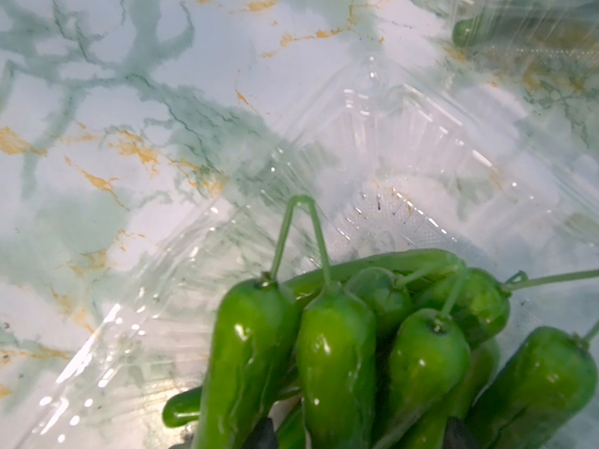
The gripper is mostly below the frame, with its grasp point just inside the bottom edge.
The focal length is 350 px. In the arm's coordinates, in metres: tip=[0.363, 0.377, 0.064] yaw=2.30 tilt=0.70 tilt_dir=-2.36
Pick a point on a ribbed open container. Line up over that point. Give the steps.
Ribbed open container: pixel (397, 150)
Where the gripper would land: (350, 437)
Error right in the picture ≈ 0.019 m
Error up in the picture ≈ 0.104 m
Picture right, in the arm's axes = (cos(yaw), sin(yaw)) = (cos(2.30), sin(2.30)) = (-0.666, 0.746)
Picture up, in the arm's axes = (-sin(yaw), cos(yaw)) = (-0.746, -0.666)
Move = error right * picture right + error up * picture up = 0.019 * (-0.666, 0.746) + 0.104 * (-0.746, -0.666) = (-0.090, -0.055) m
New position = tip + move = (0.363, 0.377) + (-0.090, -0.055) = (0.273, 0.322) m
Distance to move = sqrt((-0.090)^2 + (-0.055)^2) = 0.105 m
Lined up already (within 0.02 m)? 0.105 >= 0.02, so no
